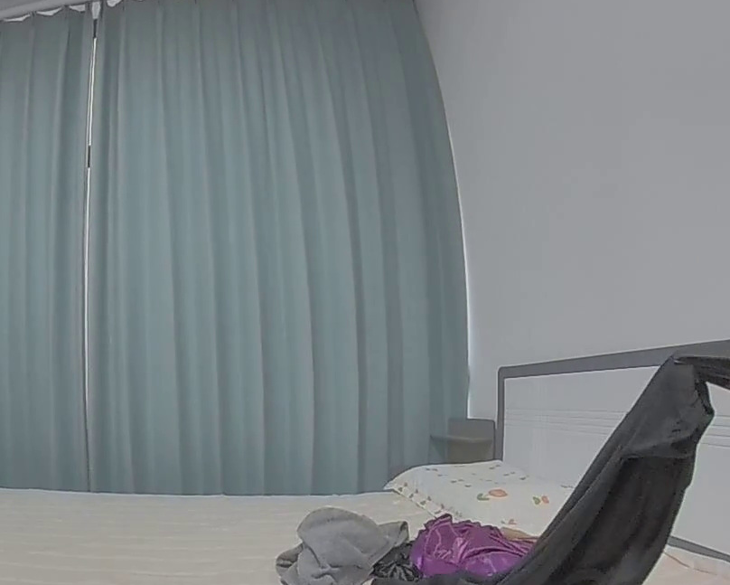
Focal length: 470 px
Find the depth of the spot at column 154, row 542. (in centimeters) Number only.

86.6

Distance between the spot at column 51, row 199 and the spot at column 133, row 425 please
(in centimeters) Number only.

111.6

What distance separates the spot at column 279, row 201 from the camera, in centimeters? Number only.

209.6

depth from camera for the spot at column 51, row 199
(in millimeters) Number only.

1829

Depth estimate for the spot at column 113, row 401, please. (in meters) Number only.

1.708

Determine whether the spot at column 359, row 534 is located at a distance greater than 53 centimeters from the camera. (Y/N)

Y

